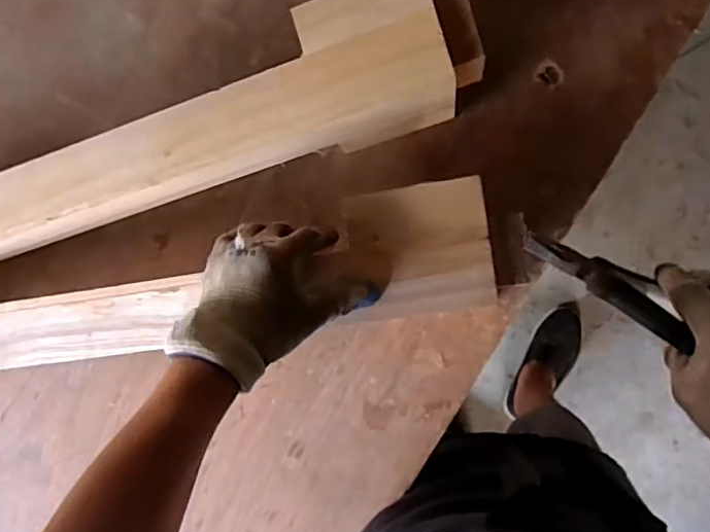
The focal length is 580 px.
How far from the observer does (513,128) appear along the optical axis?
1.943 feet

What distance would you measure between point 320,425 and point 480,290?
0.239 meters

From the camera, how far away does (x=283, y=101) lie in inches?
20.17

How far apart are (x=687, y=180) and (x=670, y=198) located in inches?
2.01

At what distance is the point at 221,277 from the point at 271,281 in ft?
0.148

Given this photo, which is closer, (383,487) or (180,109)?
(180,109)

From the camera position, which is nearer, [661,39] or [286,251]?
[286,251]

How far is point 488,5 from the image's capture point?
0.600 metres

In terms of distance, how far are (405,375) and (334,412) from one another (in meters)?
0.086

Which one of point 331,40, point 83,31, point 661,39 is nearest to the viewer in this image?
point 331,40

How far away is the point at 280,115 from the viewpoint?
51.3 cm

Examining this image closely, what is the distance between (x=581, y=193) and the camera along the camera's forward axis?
576 mm

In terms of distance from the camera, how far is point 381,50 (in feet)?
1.653

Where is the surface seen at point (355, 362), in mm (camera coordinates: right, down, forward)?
(-1, 102, 603)

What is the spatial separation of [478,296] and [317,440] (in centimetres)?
24.6

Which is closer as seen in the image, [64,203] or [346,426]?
[64,203]

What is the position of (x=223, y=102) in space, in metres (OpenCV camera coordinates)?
(-0.117, -0.144, 0.511)

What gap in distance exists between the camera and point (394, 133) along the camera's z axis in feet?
1.965

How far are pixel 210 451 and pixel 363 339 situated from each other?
21.3 cm

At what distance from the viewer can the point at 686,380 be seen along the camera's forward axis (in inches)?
16.45

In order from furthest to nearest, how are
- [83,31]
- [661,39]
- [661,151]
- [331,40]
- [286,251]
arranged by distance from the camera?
[661,151] > [83,31] > [661,39] > [331,40] > [286,251]

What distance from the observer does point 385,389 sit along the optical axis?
59.6cm

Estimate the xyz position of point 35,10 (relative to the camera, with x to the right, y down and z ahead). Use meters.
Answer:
(-0.382, -0.304, 0.685)
